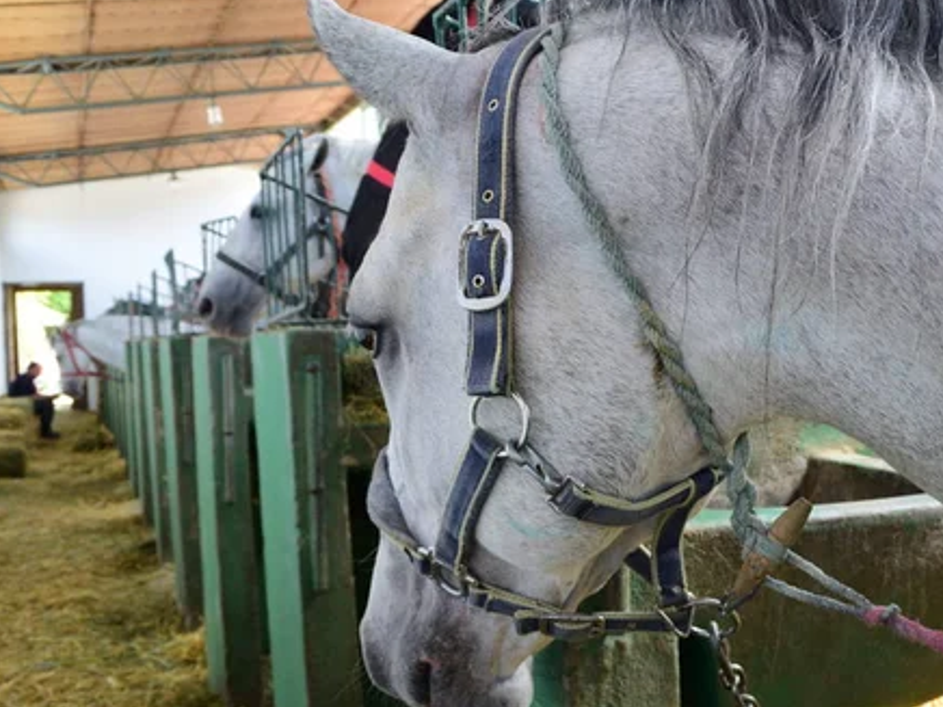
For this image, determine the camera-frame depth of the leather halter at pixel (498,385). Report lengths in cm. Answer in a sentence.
In this image, the depth of the leather halter at pixel (498,385) is roughly 107.5 cm.
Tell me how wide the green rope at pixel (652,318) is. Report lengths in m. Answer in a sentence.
The span of the green rope at pixel (652,318) from edge to edge is 0.013 m.
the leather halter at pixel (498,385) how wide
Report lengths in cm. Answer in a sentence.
The leather halter at pixel (498,385) is approximately 29.7 cm in width.
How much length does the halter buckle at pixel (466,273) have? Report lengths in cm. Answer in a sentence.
At full length, the halter buckle at pixel (466,273) measures close to 8.0 cm.
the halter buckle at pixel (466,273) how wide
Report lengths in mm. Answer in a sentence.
The width of the halter buckle at pixel (466,273) is 47 mm.
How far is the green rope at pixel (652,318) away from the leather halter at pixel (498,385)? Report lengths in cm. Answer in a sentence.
The direct distance between the green rope at pixel (652,318) and the leather halter at pixel (498,385) works out to 14.4 cm.
